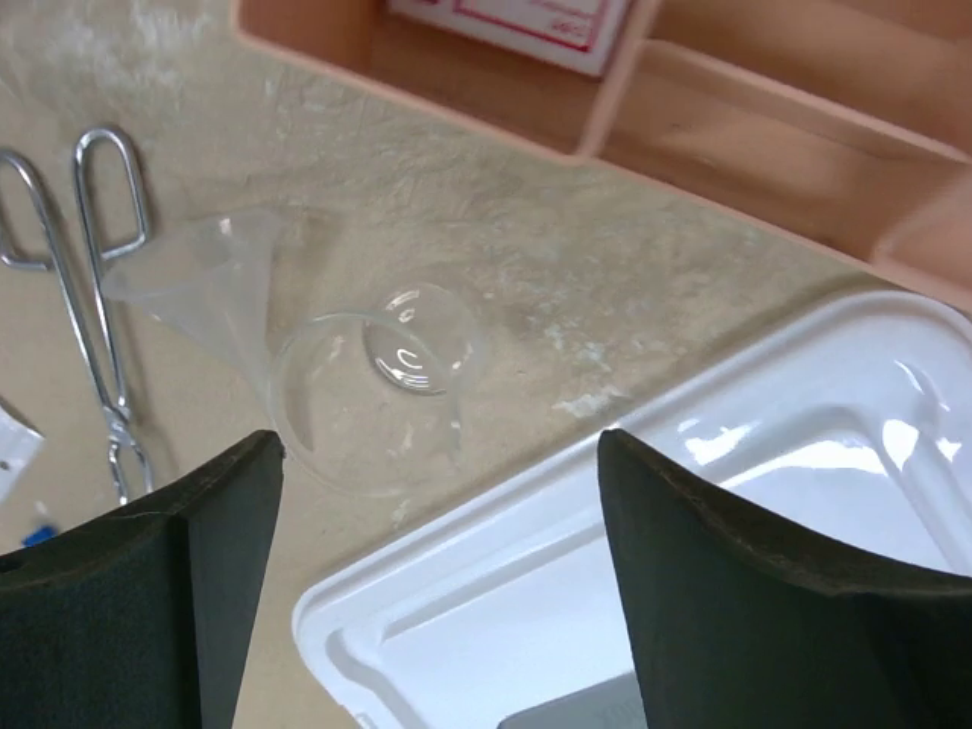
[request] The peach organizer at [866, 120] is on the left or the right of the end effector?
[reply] right
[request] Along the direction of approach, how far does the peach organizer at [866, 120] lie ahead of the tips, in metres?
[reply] 0.053 metres
